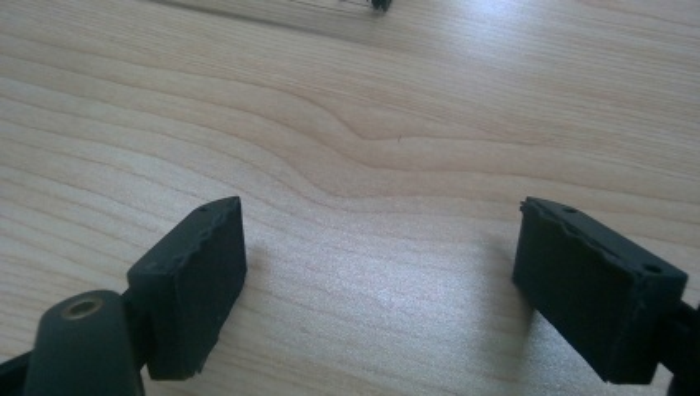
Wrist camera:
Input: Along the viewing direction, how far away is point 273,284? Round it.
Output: 4 inches
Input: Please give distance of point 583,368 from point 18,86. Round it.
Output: 8 inches
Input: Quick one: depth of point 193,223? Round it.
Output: 3 inches
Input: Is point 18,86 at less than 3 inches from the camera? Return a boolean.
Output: false
